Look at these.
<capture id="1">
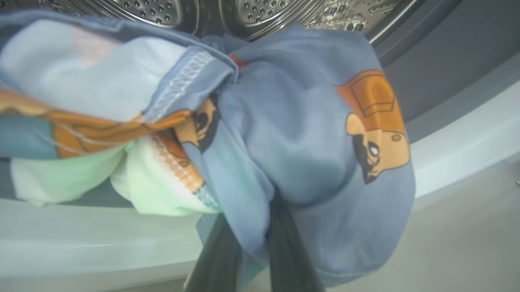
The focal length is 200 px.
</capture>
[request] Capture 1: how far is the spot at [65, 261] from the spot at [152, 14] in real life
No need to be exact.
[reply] Looks like 21 centimeters.
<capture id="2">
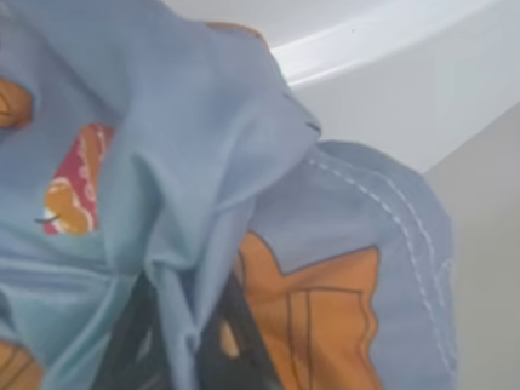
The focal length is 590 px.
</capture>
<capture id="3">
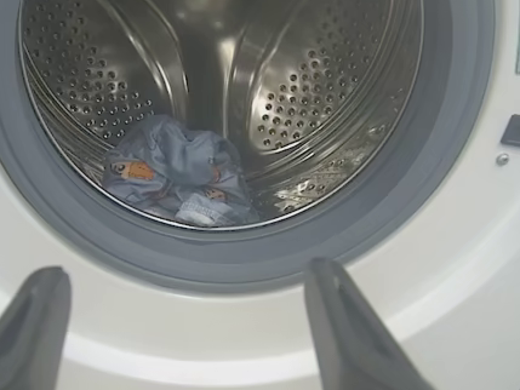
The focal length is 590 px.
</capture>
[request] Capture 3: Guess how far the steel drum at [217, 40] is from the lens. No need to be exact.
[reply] That's 71 centimeters.
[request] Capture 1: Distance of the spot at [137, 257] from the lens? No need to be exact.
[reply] It's about 16 centimeters away.
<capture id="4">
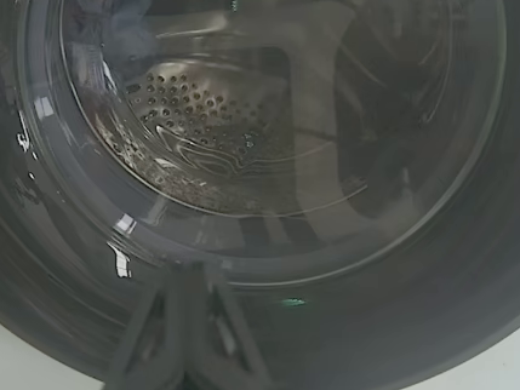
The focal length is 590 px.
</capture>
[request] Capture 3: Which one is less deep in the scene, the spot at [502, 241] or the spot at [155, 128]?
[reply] That would be the spot at [502, 241].
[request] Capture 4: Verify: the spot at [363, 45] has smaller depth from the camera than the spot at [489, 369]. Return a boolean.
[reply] True
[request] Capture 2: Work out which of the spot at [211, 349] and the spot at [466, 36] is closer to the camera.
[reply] The spot at [211, 349] is closer to the camera.
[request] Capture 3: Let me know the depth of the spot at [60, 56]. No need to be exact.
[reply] I'd estimate 70 centimeters.
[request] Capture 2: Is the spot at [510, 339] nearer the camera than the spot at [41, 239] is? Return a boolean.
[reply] False
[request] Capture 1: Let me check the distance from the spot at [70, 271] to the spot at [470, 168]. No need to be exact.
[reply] Looks like 32 centimeters.
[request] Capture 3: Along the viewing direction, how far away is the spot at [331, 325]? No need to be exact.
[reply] Its depth is about 9 centimeters.
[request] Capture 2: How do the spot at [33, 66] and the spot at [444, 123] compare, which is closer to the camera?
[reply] The spot at [33, 66] is the nearer one.
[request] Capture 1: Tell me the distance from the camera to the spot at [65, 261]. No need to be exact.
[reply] About 13 centimeters.
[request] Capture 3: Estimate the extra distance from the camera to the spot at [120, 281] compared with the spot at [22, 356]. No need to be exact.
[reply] About 36 centimeters further away.
